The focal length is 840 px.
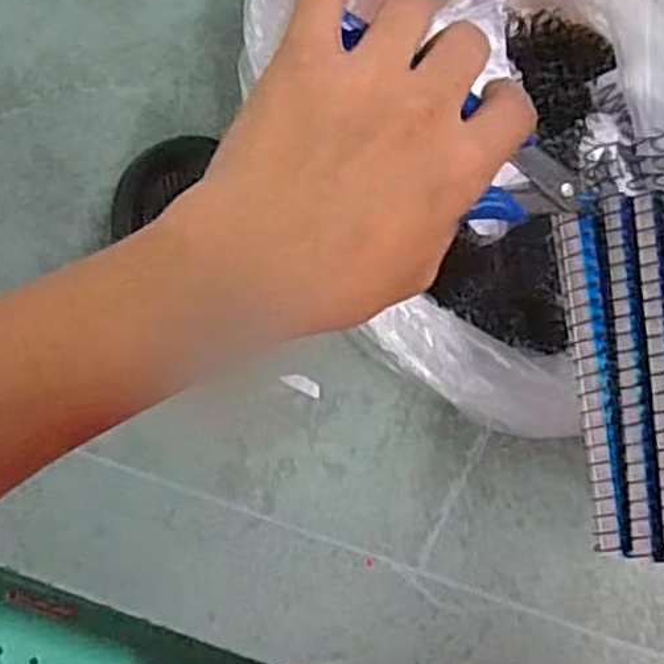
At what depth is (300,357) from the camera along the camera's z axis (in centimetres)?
45.0

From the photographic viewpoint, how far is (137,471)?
447 mm

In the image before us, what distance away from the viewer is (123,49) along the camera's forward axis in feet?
1.584

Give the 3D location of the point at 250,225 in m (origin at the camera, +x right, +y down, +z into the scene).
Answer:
(-0.023, -0.030, 0.229)

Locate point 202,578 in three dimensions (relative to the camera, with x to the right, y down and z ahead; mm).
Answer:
(-66, 124, 443)

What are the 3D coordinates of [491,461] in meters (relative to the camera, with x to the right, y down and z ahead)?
(0.083, 0.065, 0.442)

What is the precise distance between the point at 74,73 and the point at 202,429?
0.733 feet

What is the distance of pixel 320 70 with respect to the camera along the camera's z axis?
0.240 meters

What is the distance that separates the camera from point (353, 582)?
17.30 inches

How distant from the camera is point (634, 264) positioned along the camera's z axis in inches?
11.81

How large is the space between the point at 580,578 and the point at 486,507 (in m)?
0.058

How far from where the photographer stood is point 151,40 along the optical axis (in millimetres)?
483

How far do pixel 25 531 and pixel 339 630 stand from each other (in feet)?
0.552

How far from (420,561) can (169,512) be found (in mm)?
131

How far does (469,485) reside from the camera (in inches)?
17.38

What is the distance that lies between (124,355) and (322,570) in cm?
25.2

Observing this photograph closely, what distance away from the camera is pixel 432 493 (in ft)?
1.450
